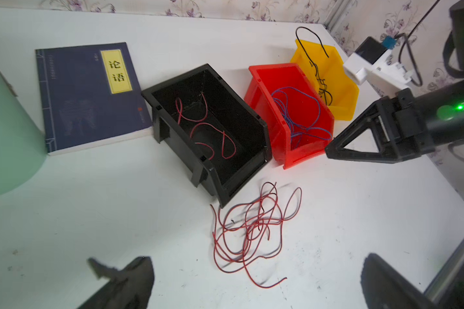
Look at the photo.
Toward the red bin at (289,144), the yellow label at (120,83) must move in the image in this vertical direction: down.
toward the dark blue book at (94,106), the camera-relative depth direction for the green cup at (9,135): farther
If the robot picked up the black bin at (254,148), it would carry it to the dark blue book at (94,106) by moving it to the left in the frame.
Camera depth of the yellow label at (120,83) relative to the green cup at (9,135): farther.
